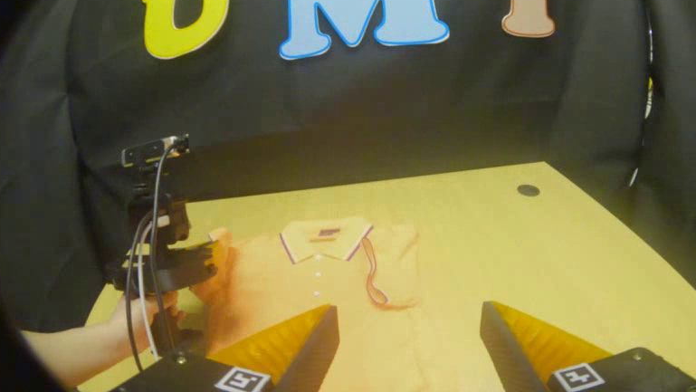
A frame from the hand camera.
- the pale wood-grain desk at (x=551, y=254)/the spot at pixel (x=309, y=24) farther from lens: The spot at pixel (x=309, y=24).
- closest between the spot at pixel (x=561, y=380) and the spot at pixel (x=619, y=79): The spot at pixel (x=561, y=380).
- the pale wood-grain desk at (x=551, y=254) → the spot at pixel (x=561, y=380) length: 42.7 cm.
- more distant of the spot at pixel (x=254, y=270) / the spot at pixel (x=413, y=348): The spot at pixel (x=254, y=270).
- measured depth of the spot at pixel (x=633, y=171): 50.9 cm.
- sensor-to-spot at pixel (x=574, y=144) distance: 57.7 cm.
